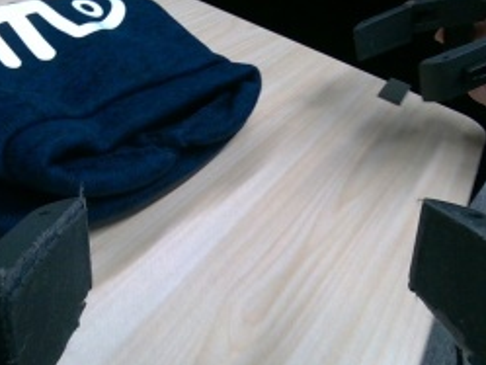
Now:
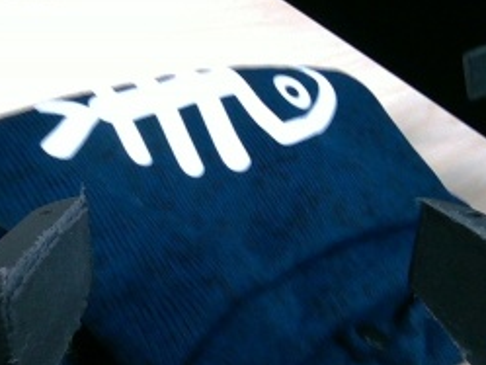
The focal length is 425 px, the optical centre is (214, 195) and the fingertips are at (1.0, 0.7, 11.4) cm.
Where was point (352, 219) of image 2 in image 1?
[134, 74]
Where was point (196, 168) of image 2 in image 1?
[15, 63]
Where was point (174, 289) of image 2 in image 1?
out of view
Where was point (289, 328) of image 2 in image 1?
[90, 134]
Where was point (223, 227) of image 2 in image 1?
[42, 93]
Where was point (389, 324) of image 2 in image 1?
[164, 127]
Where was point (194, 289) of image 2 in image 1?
[15, 116]
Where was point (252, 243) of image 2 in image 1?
[65, 99]
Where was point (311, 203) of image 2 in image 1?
[103, 69]
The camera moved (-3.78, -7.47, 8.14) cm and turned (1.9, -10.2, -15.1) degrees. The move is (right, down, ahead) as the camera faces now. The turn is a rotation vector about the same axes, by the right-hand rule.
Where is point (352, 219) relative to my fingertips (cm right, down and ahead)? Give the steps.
Match in image 1: (134, 74)
Lens distortion: small
With the camera's turn undone = (134, 74) rotated by (-1.9, 10.2, 15.1) degrees = (242, 84)
Shift in y = 84 - 219 = -135 px
Pixels from centre = 84 - 195 = -111 px
Depth = (focal length * move down - pixels from centre * move ahead) / shift = (425 * (-7.47) - (-111) * 8.14) / (-135) = (-3174.75 - (-903.54)) / (-135) = -2271.21 / (-135) = 16.8 cm
Right of the camera = (x - centre x) * depth / focal length = (352 - 214) * 16.8 / 425 = 5.5 cm
Down from the camera = (y - centre y) * depth / focal length = (219 - 195) * 16.8 / 425 = 0.9 cm
Offset = (right, down, depth) - fingertips = (5.5, 0.9, 16.8) - (1.0, 0.7, 11.4) = (4.5, 0.2, 5.4) cm
Would closing now pinch that exact spot? no
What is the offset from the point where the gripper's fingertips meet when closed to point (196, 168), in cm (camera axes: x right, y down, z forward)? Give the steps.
Match in image 1: (15, 63)
Lens distortion: small
With the camera's turn undone = (15, 63) rotated by (-1.9, 10.2, 15.1) degrees = (138, 51)
Shift in y = 51 - 168 = -117 px
Pixels from centre = 51 - 195 = -144 px
Depth = (focal length * move down - pixels from centre * move ahead) / shift = (425 * (-7.47) - (-144) * 8.14) / (-117) = (-3174.75 - (-1172.16)) / (-117) = -2002.59 / (-117) = 17.1 cm
Right of the camera = (x - centre x) * depth / focal length = (196 - 214) * 17.1 / 425 = -0.7 cm
Down from the camera = (y - centre y) * depth / focal length = (168 - 195) * 17.1 / 425 = -1.1 cm
Offset = (right, down, depth) - fingertips = (-0.7, -1.1, 17.1) - (1.0, 0.7, 11.4) = (-1.7, -1.8, 5.7) cm
Would closing now pinch that exact spot? no
